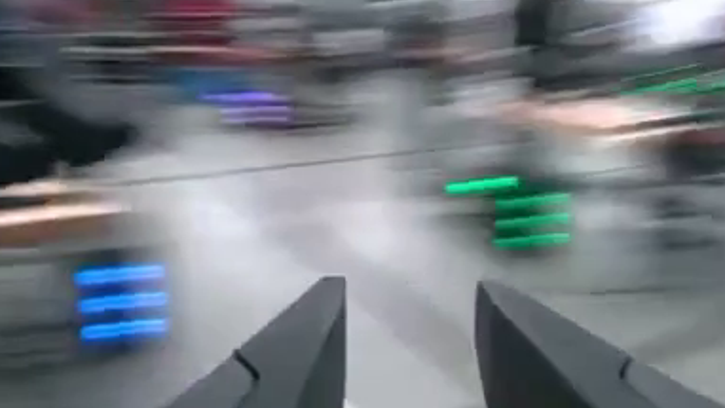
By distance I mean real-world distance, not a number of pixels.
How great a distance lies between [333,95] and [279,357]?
4.848m

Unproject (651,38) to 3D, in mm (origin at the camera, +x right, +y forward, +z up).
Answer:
(1654, 3533, 945)

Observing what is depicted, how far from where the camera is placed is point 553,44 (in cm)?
360.5

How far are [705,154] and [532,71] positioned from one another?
1062 millimetres

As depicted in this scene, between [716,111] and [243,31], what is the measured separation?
3.261 metres

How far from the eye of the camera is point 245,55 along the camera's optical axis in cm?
478.8

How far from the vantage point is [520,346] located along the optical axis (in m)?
0.085

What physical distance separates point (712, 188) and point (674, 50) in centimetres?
81.6

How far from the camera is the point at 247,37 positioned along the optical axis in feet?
15.581

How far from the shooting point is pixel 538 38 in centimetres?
359.8

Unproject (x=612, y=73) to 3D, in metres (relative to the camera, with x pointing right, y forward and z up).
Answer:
(1.453, 3.605, 0.763)

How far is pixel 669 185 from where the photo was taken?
138.17 inches

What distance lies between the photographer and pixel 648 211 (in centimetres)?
355.8

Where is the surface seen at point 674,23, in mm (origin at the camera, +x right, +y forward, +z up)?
(1768, 3498, 1022)

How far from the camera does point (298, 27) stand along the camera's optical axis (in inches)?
186.74

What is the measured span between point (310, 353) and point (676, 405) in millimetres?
41

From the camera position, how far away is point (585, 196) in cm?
365.0
